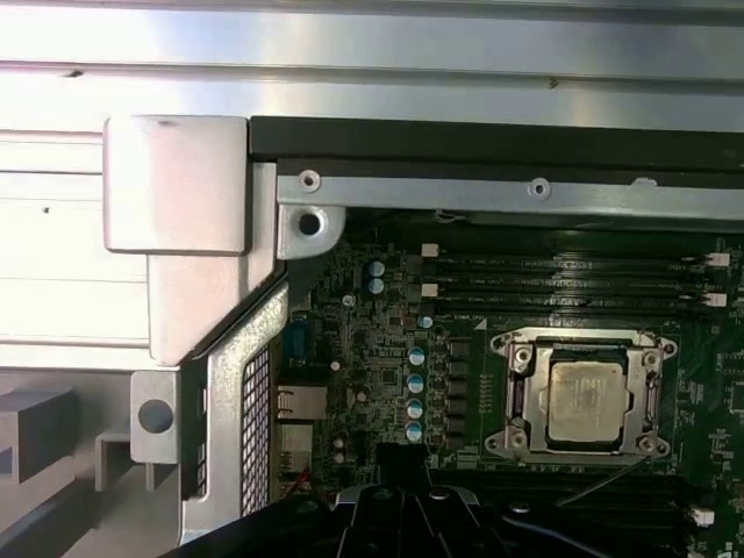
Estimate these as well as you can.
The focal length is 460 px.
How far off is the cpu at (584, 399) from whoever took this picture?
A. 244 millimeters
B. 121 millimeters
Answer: A
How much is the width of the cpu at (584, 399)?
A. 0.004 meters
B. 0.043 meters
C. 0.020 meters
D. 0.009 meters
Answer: B
